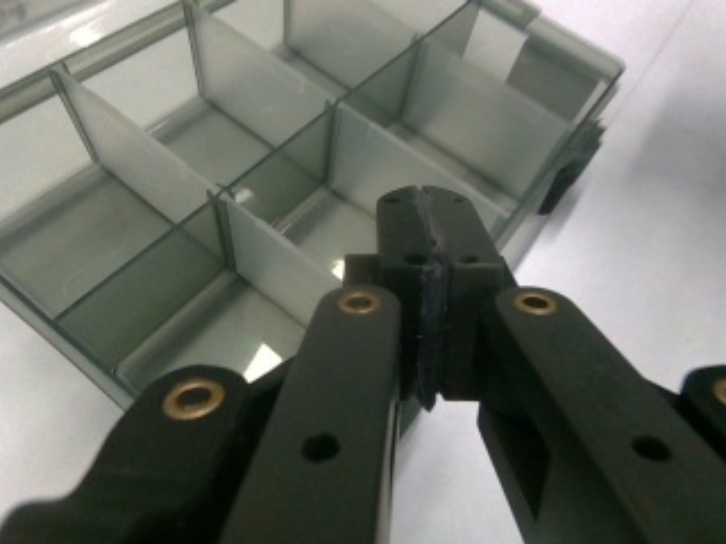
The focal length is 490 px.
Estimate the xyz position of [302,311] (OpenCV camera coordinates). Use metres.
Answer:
(-0.018, 0.012, 0.148)

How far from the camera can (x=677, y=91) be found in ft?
0.82

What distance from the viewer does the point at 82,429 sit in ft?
0.45

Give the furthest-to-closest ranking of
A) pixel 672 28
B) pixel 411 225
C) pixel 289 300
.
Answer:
pixel 672 28
pixel 289 300
pixel 411 225

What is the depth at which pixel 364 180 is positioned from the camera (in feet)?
0.55

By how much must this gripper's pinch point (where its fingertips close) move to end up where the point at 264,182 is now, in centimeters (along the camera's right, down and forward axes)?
(-3.8, -2.2, 3.8)

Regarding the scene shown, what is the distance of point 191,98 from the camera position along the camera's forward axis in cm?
19.6

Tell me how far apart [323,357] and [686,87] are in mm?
283

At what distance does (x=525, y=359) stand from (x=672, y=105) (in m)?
0.25

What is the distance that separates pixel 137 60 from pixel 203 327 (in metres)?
0.12

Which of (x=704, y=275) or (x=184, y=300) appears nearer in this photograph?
(x=184, y=300)

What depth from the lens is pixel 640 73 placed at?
0.25 meters

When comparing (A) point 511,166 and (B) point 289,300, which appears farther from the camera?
(A) point 511,166

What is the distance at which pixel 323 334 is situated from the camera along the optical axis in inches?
2.75

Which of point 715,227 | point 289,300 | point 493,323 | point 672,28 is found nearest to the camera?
point 493,323

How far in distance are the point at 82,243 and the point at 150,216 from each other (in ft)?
0.07

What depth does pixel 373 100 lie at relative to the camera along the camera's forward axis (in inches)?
6.77

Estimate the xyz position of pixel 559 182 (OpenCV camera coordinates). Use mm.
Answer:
(71, -32, 175)

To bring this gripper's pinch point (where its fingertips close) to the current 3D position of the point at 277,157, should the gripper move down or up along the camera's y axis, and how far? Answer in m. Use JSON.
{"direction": "up", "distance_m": 0.028}

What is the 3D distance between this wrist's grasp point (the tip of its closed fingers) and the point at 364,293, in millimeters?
30

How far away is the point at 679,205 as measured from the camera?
0.689ft

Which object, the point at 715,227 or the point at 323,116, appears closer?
the point at 323,116

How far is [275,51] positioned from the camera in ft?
0.72

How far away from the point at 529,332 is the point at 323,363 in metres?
0.03

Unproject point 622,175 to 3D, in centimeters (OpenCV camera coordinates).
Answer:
(11.6, -4.3, 21.4)

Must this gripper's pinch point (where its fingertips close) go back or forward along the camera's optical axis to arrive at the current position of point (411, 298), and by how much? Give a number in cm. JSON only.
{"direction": "back", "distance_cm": 2.0}
